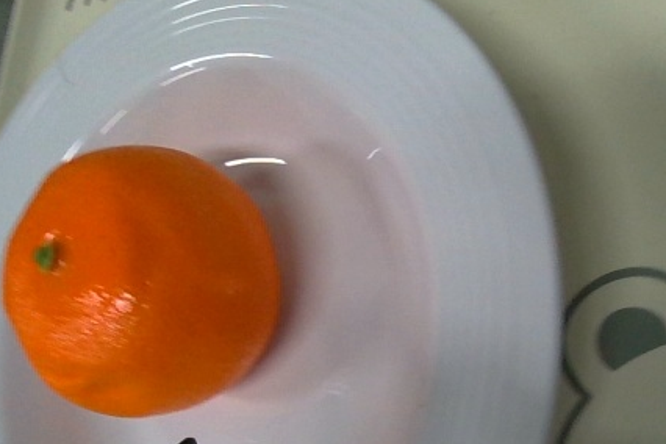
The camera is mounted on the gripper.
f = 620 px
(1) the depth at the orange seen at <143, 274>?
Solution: The orange seen at <143, 274> is at a depth of 146 millimeters.
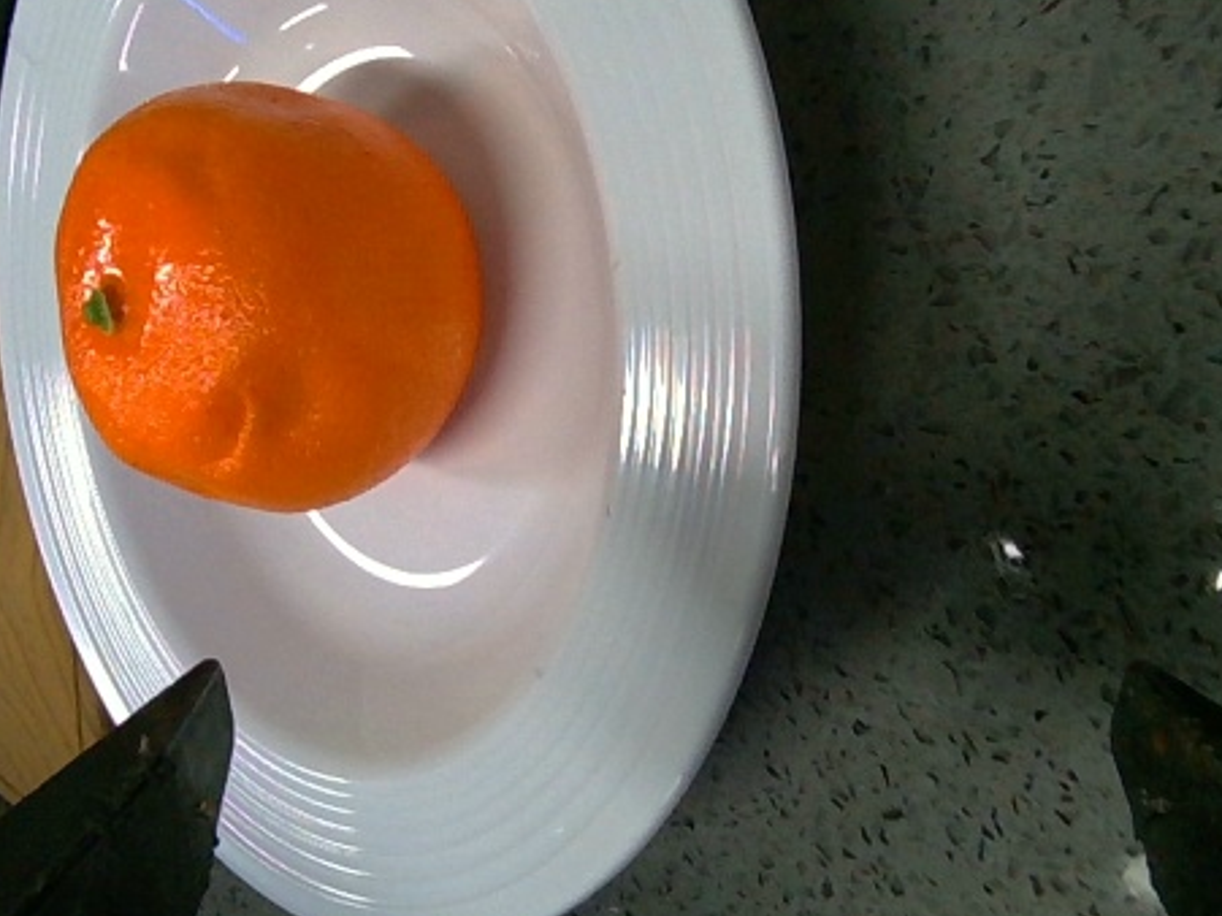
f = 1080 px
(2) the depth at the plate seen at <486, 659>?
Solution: The plate seen at <486, 659> is at a depth of 187 millimeters.
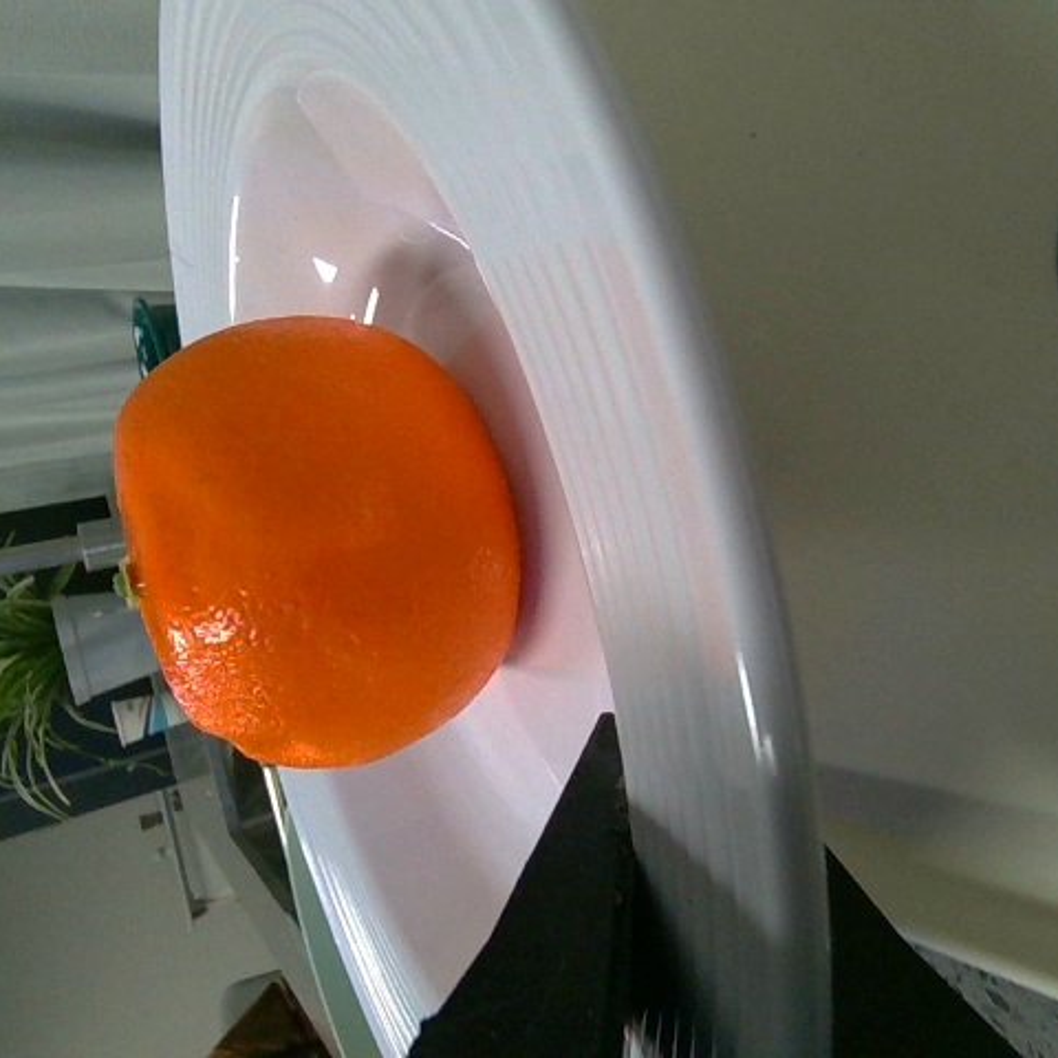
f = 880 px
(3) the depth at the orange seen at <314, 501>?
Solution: The orange seen at <314, 501> is at a depth of 120 millimeters.
